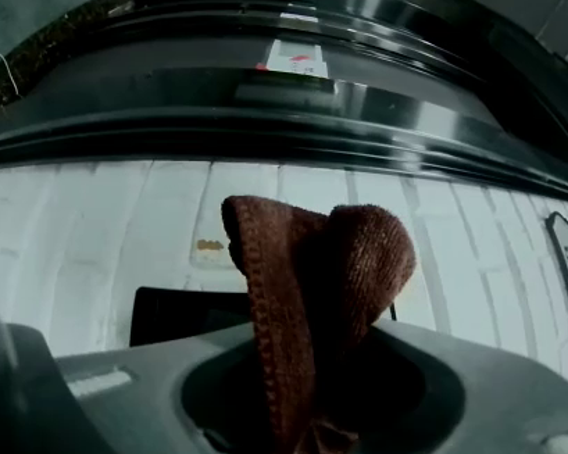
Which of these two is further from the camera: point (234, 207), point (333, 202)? Seen from the camera, of point (234, 207) and point (333, 202) the further one is point (333, 202).
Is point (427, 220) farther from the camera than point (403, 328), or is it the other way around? Ranking point (427, 220) and point (403, 328) by depth, the farther comes out as point (427, 220).
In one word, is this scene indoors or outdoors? Indoors
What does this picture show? A brownish-red cloth is bunched up in front of a white brick-patterned wall, with a dark glossy ledge or frame above it and part of a gripper below.
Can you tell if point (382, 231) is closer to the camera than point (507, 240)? Yes
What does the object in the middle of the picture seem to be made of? It seems to be made of a soft, fuzzy fabric like terry cloth.
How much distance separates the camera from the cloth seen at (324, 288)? From the viewpoint of this photo, the cloth seen at (324, 288) is 0.077 meters away.
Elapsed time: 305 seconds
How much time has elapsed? 305 seconds have elapsed.
